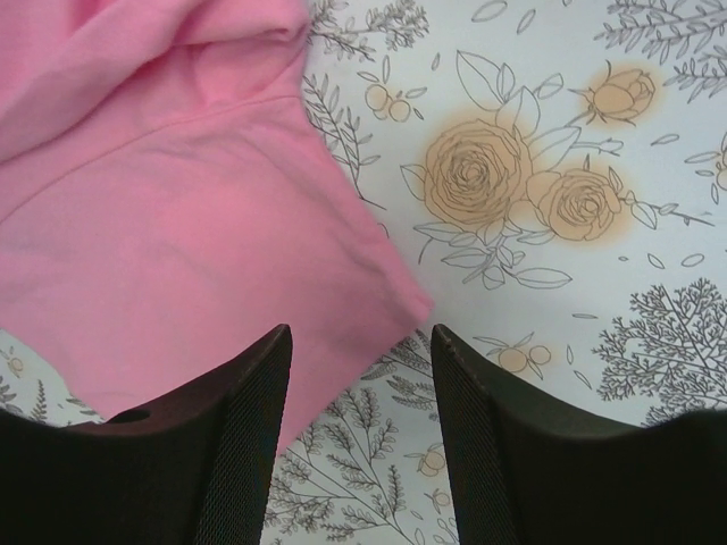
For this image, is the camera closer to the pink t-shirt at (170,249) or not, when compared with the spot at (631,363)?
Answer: no
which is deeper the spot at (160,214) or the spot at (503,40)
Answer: the spot at (160,214)
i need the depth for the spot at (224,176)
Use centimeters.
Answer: 19.4 centimeters
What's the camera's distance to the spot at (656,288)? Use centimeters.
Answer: 16.6 centimeters
